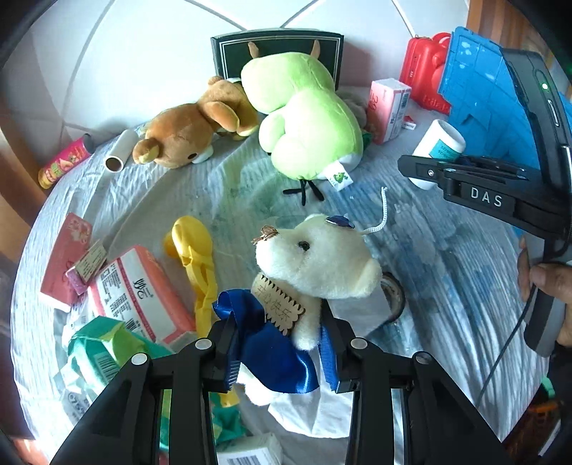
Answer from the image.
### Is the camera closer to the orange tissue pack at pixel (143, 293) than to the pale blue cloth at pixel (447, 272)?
Yep.

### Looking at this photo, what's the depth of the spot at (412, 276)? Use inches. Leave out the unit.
8.8

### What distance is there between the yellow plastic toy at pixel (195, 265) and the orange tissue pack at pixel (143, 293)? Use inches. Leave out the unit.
2.3

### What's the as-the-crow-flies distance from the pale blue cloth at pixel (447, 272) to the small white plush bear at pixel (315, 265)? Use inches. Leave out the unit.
9.5

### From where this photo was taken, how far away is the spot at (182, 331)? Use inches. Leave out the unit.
6.1

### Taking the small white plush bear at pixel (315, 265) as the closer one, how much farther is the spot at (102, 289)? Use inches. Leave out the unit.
2.7

